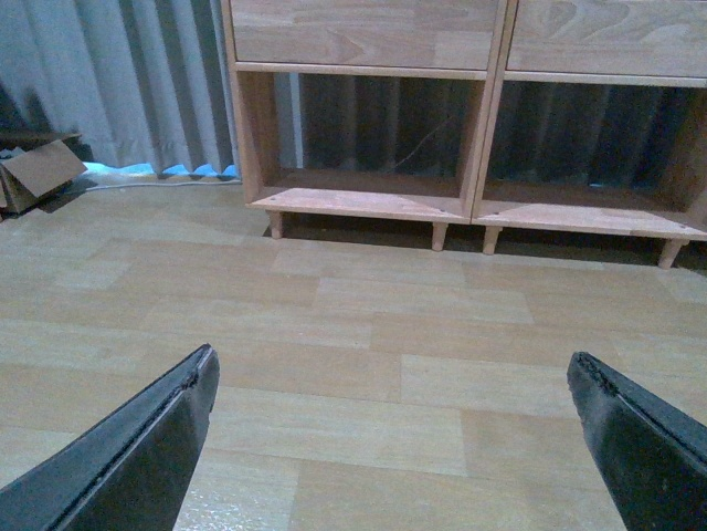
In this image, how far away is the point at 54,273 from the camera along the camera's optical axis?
109.8cm

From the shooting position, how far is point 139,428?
0.073m

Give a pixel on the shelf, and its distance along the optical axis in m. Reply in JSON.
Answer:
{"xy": [475, 111], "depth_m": 1.046}

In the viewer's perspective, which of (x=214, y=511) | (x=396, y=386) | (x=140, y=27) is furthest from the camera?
(x=140, y=27)

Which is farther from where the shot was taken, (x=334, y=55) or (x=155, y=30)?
(x=155, y=30)

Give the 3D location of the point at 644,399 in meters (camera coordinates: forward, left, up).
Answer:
(0.081, -0.054, -0.024)

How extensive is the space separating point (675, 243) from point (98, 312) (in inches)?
55.35

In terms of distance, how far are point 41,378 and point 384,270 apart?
75.7cm

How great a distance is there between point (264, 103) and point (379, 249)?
507mm

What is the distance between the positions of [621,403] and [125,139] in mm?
1788

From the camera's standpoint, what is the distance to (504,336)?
916mm

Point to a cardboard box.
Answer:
(39, 172)

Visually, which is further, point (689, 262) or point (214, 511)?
point (689, 262)

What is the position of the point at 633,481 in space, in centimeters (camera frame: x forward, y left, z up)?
(8.1, -5.2, -3.9)

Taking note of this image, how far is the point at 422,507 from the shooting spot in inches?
24.26

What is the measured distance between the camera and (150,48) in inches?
54.74

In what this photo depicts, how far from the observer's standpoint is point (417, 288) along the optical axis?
3.484 ft

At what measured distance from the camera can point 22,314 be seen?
3.160 ft

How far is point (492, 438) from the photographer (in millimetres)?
711
